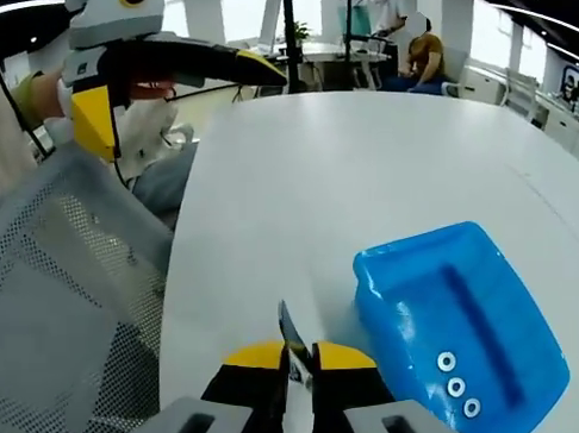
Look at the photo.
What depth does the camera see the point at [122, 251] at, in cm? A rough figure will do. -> roughly 21cm
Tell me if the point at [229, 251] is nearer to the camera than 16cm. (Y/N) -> N
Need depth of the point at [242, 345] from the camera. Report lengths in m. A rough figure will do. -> roughly 0.17m
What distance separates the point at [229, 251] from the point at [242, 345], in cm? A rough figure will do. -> roughly 10cm
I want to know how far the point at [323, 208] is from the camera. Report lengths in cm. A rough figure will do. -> roughly 28cm
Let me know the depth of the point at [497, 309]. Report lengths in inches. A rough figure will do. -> roughly 6in
